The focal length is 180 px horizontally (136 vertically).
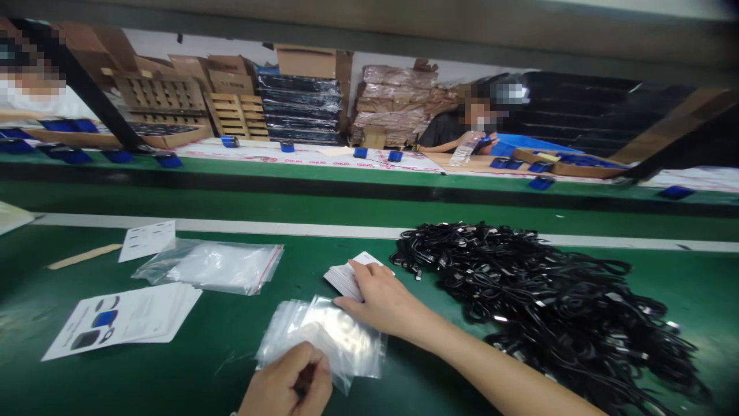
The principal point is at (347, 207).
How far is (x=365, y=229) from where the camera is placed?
0.410m

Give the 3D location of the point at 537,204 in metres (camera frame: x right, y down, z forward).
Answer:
(0.742, -0.016, 0.708)

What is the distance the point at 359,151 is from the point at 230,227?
0.655 m

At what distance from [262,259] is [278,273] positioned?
4.1cm

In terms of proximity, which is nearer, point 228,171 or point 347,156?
point 228,171

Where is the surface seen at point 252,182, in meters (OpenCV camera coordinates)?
(-0.358, -0.125, 0.667)

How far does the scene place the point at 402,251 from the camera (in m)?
0.351

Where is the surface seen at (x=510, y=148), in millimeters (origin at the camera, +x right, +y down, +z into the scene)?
(1075, -525, 1196)

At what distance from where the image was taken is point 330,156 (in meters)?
0.804

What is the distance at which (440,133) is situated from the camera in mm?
1050

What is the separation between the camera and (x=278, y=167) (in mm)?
687

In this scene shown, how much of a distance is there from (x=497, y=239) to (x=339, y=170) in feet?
1.811

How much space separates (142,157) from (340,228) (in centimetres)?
76.6

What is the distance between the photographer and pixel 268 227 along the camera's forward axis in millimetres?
397

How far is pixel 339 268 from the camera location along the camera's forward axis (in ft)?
0.945

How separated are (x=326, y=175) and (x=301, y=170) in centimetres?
10.0

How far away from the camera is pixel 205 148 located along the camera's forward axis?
76.2cm

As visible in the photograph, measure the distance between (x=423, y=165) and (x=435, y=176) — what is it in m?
0.101

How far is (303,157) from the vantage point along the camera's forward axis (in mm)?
765
